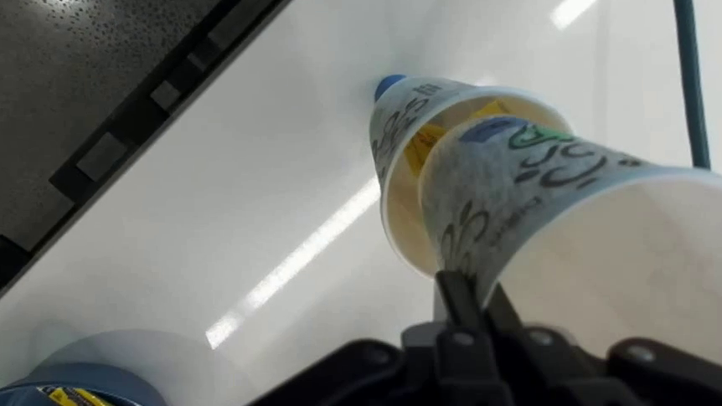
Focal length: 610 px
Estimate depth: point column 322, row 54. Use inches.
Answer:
15.2 in
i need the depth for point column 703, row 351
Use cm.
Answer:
17.8 cm
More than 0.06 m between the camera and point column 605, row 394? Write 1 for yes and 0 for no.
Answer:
1
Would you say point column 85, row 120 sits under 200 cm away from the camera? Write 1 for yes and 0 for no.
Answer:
1
